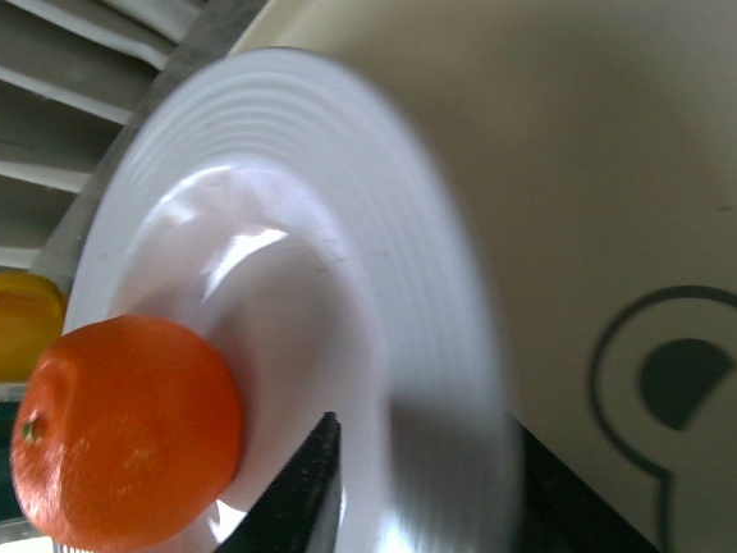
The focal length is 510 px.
Q1. Left or right: which way does the yellow mug travel to reach the orange seen at (131, 419) in this shot?
A1. right

Q2. Can you tell whether the yellow mug is farther from the camera or closer to it than the orange seen at (131, 419)?
A2. farther

Q3. Which way in the image, up or down, should the robot move the orange seen at (131, 419) to put it at the yellow mug?
A3. up

